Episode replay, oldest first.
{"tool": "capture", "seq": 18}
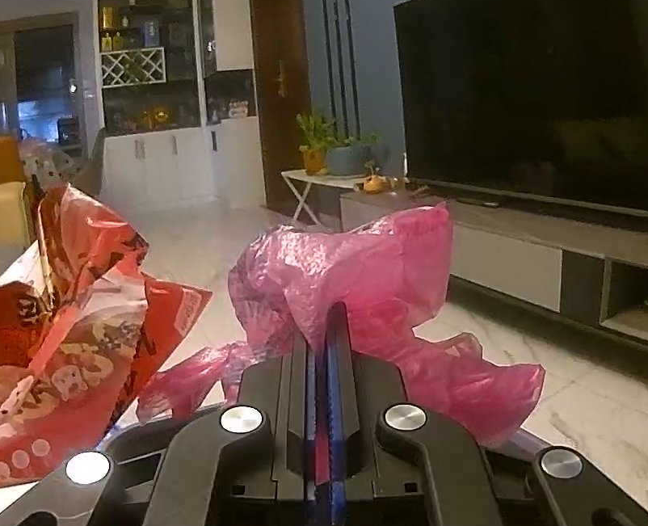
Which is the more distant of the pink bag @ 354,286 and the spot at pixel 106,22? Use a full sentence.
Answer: In terms of distance to the camera, between the pink bag @ 354,286 and the spot at pixel 106,22 the larger belongs to the spot at pixel 106,22.
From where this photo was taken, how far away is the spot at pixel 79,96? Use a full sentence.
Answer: The depth at the spot at pixel 79,96 is 4.40 m.
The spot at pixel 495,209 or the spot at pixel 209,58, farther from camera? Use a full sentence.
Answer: Comparing the spot at pixel 495,209 with the spot at pixel 209,58, the object at greater depth is the spot at pixel 209,58.
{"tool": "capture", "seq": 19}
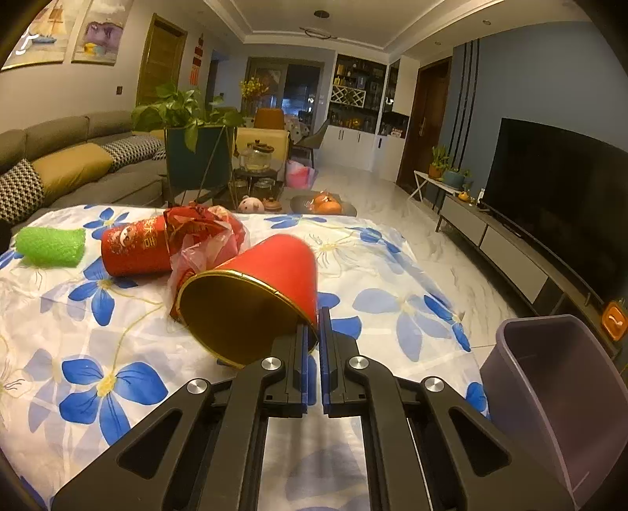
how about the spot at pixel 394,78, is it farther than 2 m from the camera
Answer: Yes.
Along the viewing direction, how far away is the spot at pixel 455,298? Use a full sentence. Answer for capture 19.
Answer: Seen from the camera, the spot at pixel 455,298 lies at a depth of 1.25 m.
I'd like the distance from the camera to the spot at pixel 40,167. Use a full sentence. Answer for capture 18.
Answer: The spot at pixel 40,167 has a depth from the camera of 3.05 m.
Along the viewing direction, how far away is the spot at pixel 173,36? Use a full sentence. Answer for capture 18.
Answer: The z-distance from the camera to the spot at pixel 173,36 is 4.60 m.
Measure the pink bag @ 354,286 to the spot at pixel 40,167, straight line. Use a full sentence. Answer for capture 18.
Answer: Taking depth into account, the pink bag @ 354,286 and the spot at pixel 40,167 are 3.59 m apart.
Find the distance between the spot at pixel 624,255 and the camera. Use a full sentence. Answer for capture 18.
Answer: Measured from the camera, the spot at pixel 624,255 is 1.15 m away.
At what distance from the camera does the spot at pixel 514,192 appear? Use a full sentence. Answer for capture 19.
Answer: Relative to the camera, the spot at pixel 514,192 sits at a depth of 1.36 m.
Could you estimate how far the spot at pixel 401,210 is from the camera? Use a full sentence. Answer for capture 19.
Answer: The camera sees the spot at pixel 401,210 at a depth of 2.56 m.
